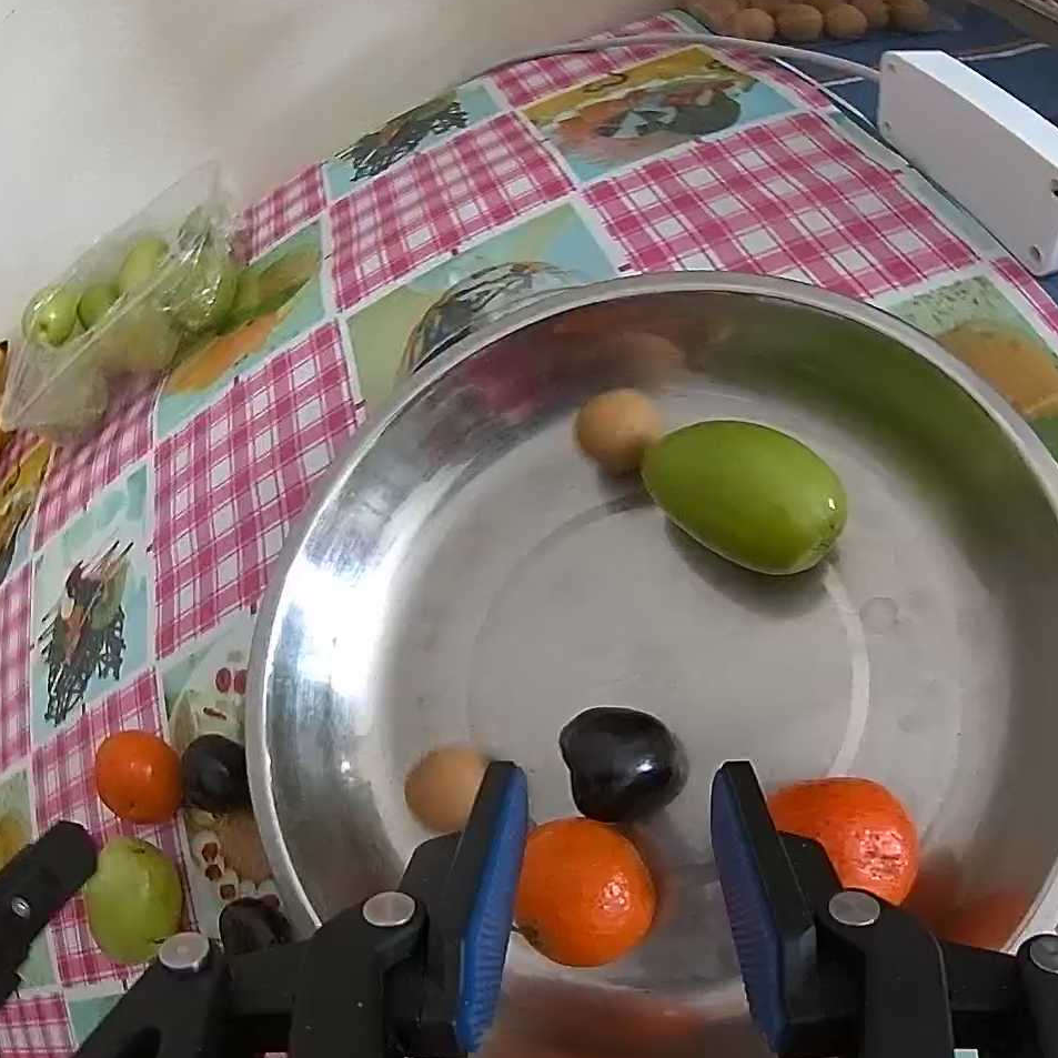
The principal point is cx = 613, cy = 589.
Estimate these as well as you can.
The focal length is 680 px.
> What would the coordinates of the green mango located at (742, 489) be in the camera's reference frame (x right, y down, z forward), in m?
[0.032, -0.030, 0.166]
